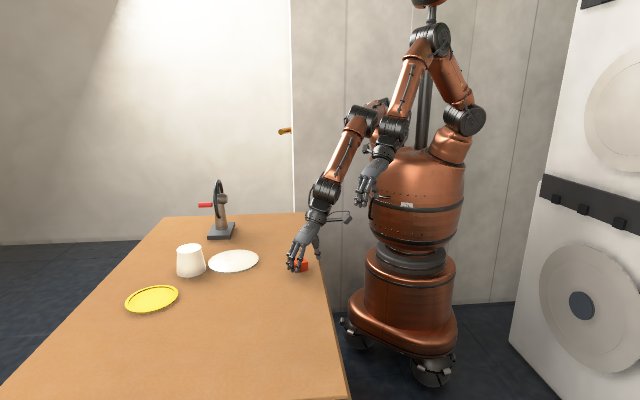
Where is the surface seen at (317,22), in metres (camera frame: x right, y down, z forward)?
(-0.011, -0.787, 1.528)

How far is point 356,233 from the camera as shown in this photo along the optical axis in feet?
6.051

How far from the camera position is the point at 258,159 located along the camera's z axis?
113.03 inches

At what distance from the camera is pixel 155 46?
255.1 cm

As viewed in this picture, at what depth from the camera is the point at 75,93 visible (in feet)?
8.483

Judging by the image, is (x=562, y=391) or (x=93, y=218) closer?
(x=562, y=391)

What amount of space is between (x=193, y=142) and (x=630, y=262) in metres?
2.701

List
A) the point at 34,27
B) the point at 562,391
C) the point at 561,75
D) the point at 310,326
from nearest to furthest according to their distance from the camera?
the point at 310,326 → the point at 562,391 → the point at 561,75 → the point at 34,27

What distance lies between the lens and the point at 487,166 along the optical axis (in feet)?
5.943

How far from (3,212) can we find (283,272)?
3041 millimetres

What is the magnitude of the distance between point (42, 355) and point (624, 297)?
5.151ft

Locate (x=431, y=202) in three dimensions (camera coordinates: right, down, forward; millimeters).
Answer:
(408, 9, 1261)

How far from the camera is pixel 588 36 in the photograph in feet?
4.040

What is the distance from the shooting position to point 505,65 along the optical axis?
5.475 ft

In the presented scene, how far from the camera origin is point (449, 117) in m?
1.232

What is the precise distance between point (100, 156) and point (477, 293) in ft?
9.534

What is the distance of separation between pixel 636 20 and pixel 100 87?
10.022 feet

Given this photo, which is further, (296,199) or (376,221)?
(296,199)

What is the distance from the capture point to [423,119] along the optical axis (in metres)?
1.359

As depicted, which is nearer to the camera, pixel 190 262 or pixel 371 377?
pixel 190 262

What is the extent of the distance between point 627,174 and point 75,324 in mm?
1607

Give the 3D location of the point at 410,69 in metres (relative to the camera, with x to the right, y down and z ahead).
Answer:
(0.255, -0.368, 0.971)

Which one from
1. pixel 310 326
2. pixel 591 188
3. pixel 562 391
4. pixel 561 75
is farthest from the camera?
pixel 561 75
